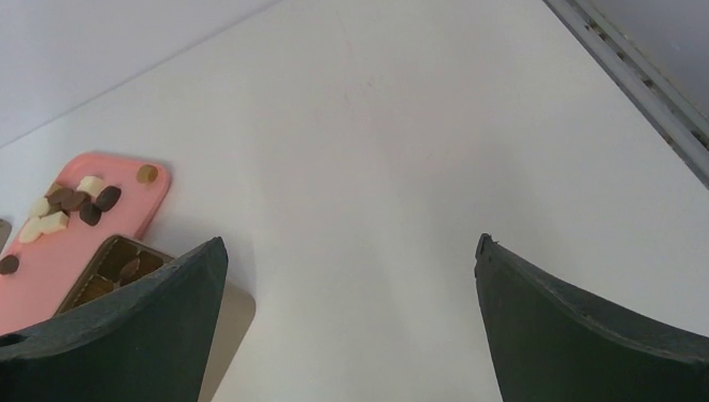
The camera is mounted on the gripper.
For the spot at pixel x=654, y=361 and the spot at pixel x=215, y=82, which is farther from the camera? The spot at pixel x=215, y=82
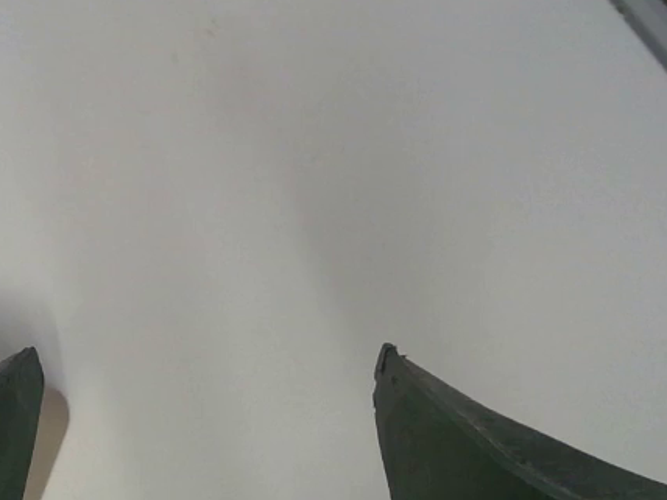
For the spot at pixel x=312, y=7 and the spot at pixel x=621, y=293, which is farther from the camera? The spot at pixel x=312, y=7
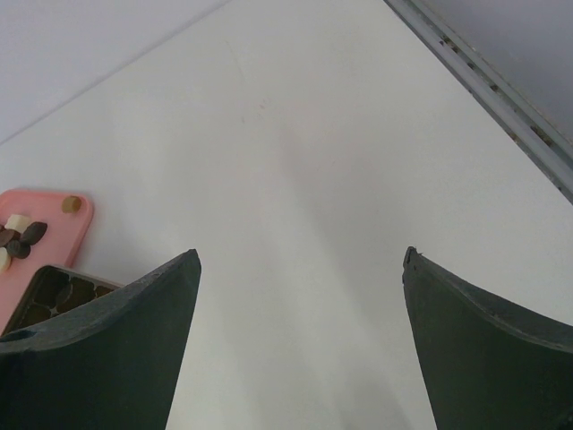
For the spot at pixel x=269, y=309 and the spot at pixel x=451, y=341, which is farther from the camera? The spot at pixel x=269, y=309
